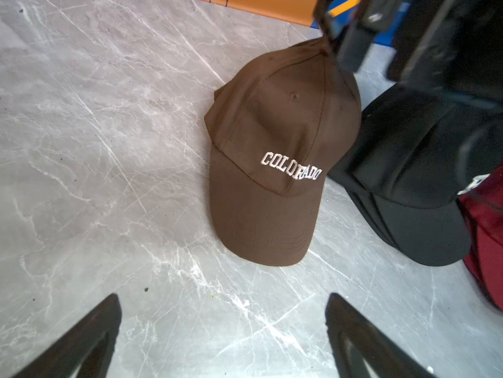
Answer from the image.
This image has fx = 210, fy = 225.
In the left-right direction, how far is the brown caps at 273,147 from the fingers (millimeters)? 53 millimeters to the right.
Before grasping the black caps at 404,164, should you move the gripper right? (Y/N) Y.
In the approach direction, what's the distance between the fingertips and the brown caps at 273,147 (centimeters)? Approximately 16.4 centimeters.
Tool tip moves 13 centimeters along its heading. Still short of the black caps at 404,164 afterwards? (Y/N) Y.
